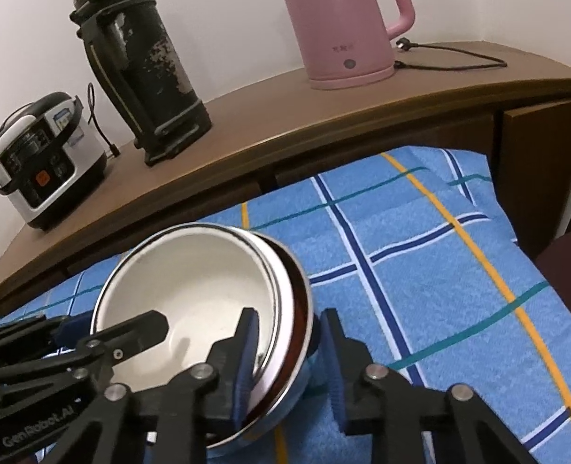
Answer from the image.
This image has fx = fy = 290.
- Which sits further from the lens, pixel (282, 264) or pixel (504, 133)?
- That would be pixel (504, 133).
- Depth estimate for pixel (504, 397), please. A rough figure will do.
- 99 mm from the camera.
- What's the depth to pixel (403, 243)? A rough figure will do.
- Pixel (403, 243) sits about 197 mm away.
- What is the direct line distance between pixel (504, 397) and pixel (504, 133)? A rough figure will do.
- roughly 382 mm
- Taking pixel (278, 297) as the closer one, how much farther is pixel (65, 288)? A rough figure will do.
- Pixel (65, 288) sits 186 mm further back.
